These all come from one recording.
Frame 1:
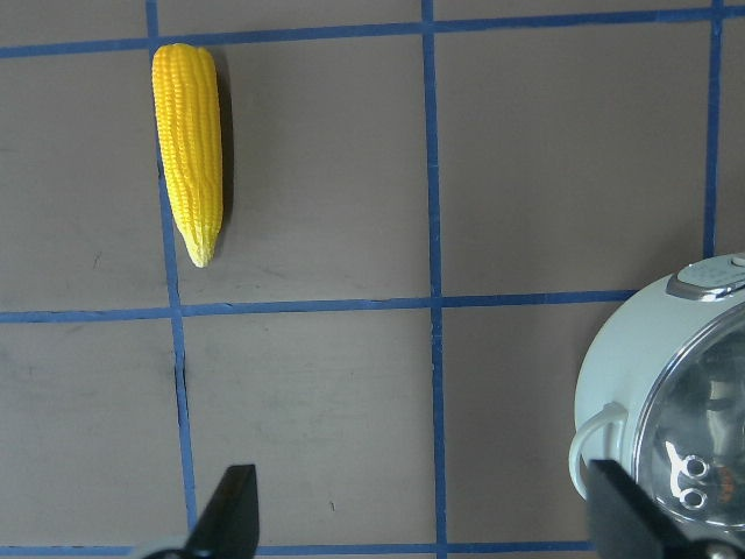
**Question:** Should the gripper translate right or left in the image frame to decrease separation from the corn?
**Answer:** left

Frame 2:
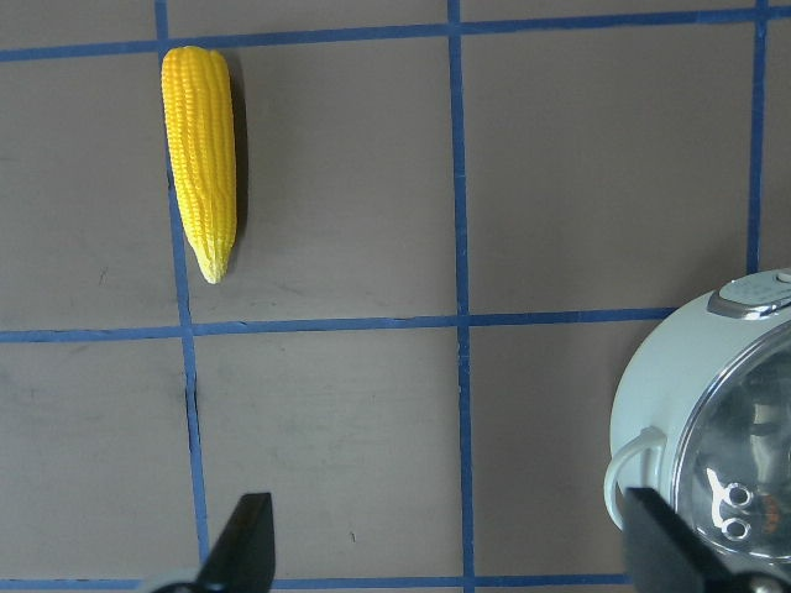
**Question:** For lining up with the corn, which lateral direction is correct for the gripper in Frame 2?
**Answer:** left

